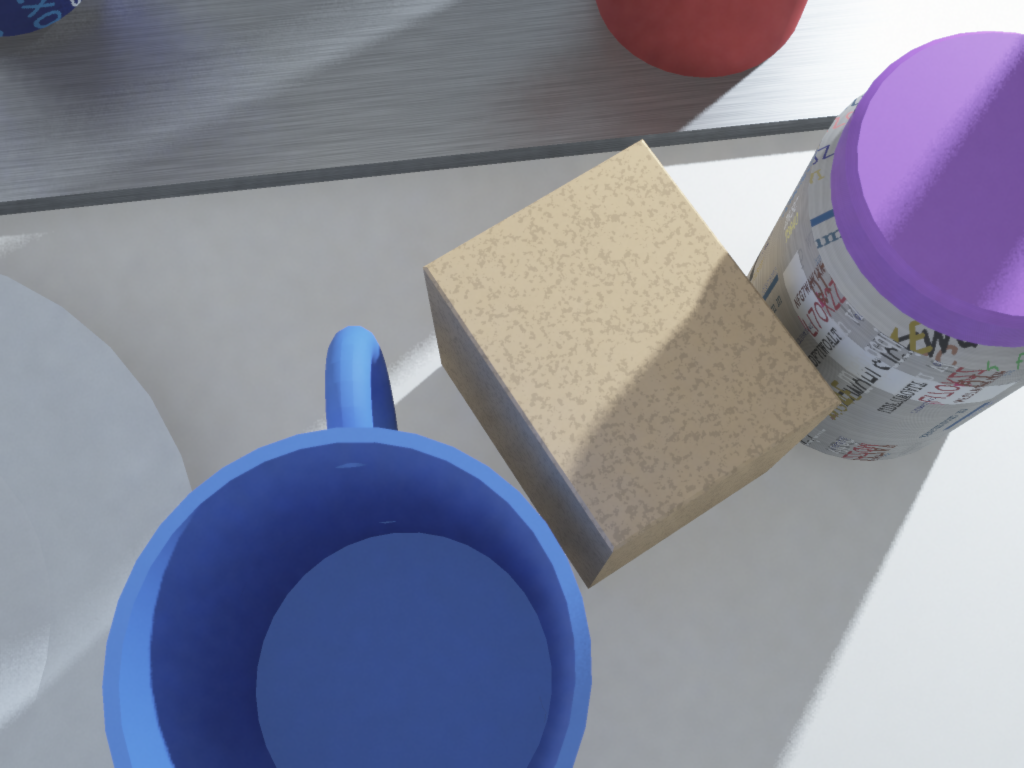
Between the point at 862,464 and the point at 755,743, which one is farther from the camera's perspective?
the point at 862,464

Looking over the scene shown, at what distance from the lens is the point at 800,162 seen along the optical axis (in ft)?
1.162

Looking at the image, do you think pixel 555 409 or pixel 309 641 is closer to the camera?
pixel 555 409

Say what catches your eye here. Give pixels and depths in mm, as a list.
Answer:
- mug (350, 608): 308 mm

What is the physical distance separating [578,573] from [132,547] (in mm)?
127

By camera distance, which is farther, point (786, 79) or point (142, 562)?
point (786, 79)

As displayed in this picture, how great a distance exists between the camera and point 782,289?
0.271 m

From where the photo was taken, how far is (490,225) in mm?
347

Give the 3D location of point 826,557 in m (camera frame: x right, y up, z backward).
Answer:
(0.093, -0.051, -0.316)

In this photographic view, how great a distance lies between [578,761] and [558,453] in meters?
0.105

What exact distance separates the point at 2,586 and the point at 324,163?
0.159 m

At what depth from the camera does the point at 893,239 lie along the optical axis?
221 millimetres

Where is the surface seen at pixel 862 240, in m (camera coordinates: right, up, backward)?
(0.074, 0.030, -0.227)

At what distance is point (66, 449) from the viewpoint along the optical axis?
0.314 m

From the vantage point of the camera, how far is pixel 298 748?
0.973 ft

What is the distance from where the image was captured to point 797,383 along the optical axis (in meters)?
0.251

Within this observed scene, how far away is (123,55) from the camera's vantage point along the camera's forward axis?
1.164ft
